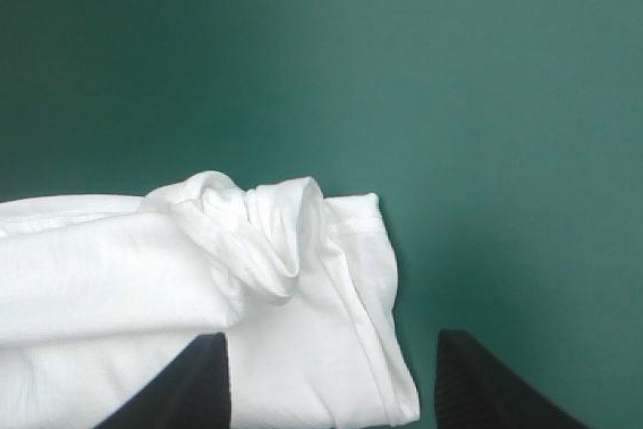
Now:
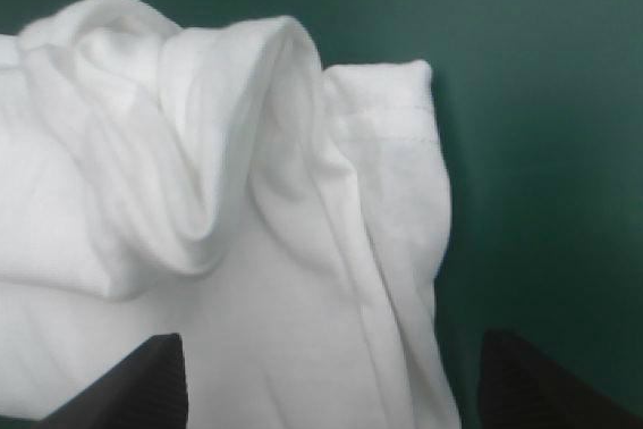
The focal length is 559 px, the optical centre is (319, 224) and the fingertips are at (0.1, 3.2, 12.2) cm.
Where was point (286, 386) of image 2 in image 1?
[316, 378]
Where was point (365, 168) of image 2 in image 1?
[349, 250]
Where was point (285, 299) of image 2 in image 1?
[311, 327]
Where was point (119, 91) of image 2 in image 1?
[229, 218]
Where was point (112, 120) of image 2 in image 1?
[231, 232]
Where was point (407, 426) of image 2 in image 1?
[389, 390]
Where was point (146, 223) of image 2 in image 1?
[261, 275]
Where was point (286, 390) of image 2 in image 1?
[316, 381]
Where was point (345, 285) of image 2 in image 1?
[344, 315]
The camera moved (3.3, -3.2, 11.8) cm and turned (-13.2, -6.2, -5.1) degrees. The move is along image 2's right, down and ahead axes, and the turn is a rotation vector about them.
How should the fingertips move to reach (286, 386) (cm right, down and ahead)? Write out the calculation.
In image 1: (316, 378)
Lens distortion: small
With the camera's turn undone = (316, 378) rotated by (13.2, 6.2, 5.1) degrees = (368, 248)
Shift in y = 248 - 386 = -138 px
Pixels from centre = 248 - 224 = 24 px
Depth = (focal length × move down - pixels from centre × move ahead) / shift = (559 × (-3.2) - 24 × 11.8) / (-138) = (-1788.8 - 283.2) / (-138) = -2072 / (-138) = 15.0 cm
Right of the camera = (x - centre x) × depth / focal length = (286 - 319) × 15.0 / 559 = -0.9 cm
Down from the camera = (y - centre y) × depth / focal length = (386 - 224) × 15.0 / 559 = 4.3 cm
From the fingertips = (right, down, depth) - fingertips = (-0.9, 4.3, 15.0) - (0.1, 3.2, 12.2) = (-1.0, 1.1, 2.8) cm
Between the fingers? no
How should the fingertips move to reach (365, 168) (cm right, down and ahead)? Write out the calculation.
In image 1: (349, 250)
Lens distortion: small
With the camera's turn undone = (349, 250) rotated by (13.2, 6.2, 5.1) degrees = (415, 125)
Shift in x = 415 - 365 = 50 px
Pixels from centre = 415 - 319 = 96 px
Depth = (focal length × move right - pixels from centre × move ahead) / shift = (559 × 3.3 - 96 × 11.8) / 50 = (1844.7 - 1132.8) / 50 = 711.9 / 50 = 14.2 cm
Right of the camera = (x - centre x) × depth / focal length = (365 - 319) × 14.2 / 559 = 1.2 cm
Down from the camera = (y - centre y) × depth / focal length = (168 - 224) × 14.2 / 559 = -1.4 cm
From the fingertips = (right, down, depth) - fingertips = (1.2, -1.4, 14.2) - (0.1, 3.2, 12.2) = (1.1, -4.6, 2.0) cm
Between the fingers? no
